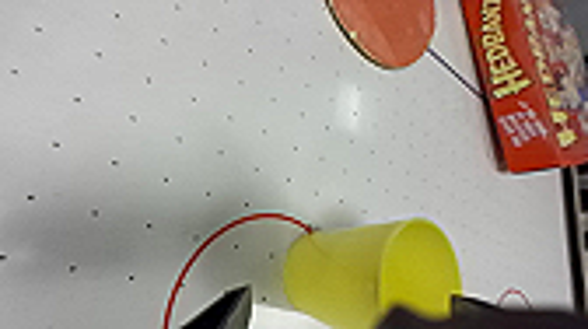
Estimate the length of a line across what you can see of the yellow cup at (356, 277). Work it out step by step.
True size ≈ 10.1 cm
Endpoints: (284, 288), (457, 263)
Apparent size = √((457 - 284)² + (288 - 263)²) = 175 px
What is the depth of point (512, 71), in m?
0.383
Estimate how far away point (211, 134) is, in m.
0.190
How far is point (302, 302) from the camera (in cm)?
18.8
